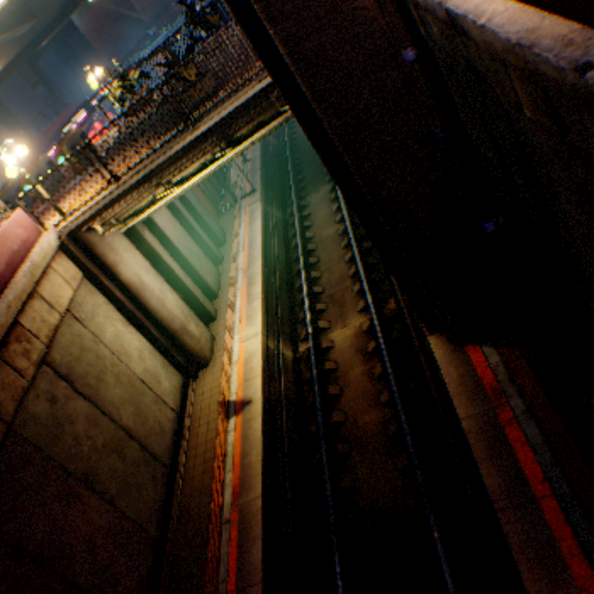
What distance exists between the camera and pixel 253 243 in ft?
72.1

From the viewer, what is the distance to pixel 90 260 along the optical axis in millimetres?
14498

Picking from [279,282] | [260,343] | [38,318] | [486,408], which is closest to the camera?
[486,408]

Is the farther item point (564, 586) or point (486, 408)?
point (486, 408)

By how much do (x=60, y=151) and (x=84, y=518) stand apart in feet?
41.0

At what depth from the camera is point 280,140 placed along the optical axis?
33888 millimetres

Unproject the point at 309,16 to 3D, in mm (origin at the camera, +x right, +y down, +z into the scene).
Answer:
(80, -4094, 8502)

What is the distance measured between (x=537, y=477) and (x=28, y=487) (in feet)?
29.2

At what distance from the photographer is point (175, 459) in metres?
14.1

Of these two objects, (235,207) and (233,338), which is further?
(235,207)

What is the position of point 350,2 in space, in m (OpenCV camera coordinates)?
(0.66, -4.22, 8.47)

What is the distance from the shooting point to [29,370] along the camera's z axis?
10.8 meters

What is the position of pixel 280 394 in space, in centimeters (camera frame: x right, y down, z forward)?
(-59, 285, 1540)

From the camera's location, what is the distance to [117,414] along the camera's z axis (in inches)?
504

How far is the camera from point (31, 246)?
43.3ft

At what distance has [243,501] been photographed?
1195 cm

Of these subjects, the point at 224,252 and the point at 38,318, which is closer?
the point at 38,318

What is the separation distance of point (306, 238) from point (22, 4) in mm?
39336

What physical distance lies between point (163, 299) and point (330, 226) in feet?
27.8

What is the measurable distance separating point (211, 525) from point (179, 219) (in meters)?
12.6

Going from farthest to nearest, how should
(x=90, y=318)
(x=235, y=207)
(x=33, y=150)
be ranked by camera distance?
(x=33, y=150), (x=235, y=207), (x=90, y=318)

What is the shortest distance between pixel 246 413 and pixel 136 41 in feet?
184

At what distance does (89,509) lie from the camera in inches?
413
